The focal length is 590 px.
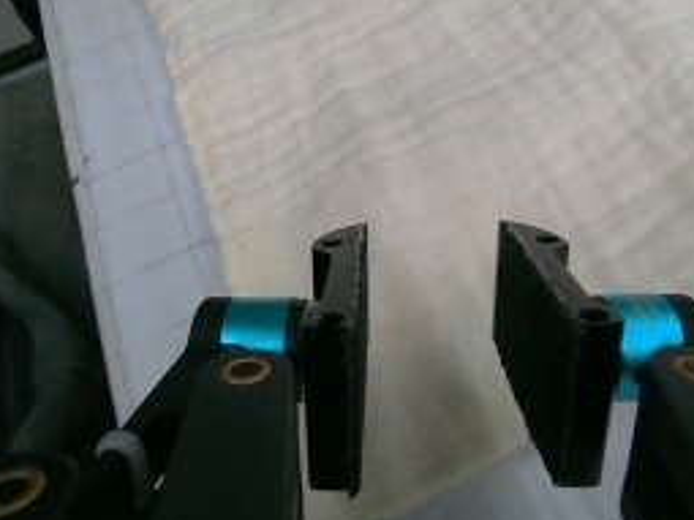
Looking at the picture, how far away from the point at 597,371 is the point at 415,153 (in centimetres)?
9.4

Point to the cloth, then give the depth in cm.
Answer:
(616, 91), 15.1 cm

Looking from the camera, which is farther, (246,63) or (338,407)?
(246,63)

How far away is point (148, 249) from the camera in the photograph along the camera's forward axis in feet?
0.514

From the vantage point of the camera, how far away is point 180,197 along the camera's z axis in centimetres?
16.4

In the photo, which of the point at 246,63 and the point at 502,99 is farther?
the point at 246,63

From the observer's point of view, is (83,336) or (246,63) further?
(83,336)

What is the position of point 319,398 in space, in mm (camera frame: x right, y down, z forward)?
(-3, 17, 73)

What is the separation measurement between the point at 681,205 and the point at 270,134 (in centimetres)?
10.7

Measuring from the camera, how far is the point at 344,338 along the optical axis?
0.071 metres

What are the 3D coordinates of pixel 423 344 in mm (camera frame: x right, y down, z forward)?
(17, 18, 127)

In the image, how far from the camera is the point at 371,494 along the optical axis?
11.4cm

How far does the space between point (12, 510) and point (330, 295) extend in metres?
0.041

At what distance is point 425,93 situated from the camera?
16.4 centimetres

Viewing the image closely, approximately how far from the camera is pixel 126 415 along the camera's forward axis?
0.122 metres

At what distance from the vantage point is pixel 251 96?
7.03 inches

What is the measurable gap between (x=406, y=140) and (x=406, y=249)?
34 mm

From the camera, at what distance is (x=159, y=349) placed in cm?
14.0
